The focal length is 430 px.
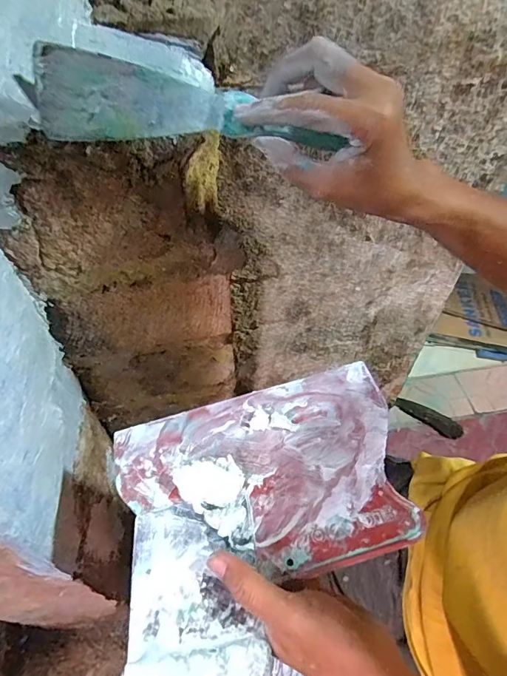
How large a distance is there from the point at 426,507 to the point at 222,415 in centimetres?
24.3

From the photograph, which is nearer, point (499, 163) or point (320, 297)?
point (499, 163)

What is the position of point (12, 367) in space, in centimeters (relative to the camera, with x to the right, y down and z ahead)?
(-17.1, 2.1, 30.3)

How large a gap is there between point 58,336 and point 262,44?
0.977 ft

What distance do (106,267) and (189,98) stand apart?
153 mm

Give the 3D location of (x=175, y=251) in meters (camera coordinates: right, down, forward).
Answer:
(-0.065, -0.073, 0.358)

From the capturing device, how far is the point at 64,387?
42.0 cm

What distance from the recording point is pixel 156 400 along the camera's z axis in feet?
1.748

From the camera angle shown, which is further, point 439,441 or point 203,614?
point 439,441

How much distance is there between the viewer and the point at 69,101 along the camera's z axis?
24.9 cm

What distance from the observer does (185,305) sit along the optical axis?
1.346ft

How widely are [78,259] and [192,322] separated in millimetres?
126

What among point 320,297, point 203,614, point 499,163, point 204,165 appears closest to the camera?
point 203,614

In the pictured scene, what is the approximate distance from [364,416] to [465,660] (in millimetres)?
201

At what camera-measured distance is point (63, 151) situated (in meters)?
0.277

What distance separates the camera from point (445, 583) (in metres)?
0.362

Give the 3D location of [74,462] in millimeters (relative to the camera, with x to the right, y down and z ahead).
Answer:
(-182, 127, 435)

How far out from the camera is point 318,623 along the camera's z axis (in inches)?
9.08

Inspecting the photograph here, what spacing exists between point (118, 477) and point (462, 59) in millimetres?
410

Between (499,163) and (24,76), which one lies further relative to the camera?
(499,163)

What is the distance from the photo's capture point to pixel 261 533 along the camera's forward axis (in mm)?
281

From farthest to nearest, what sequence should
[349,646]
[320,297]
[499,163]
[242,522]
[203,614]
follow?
[320,297] > [499,163] > [242,522] > [203,614] > [349,646]

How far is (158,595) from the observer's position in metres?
0.262
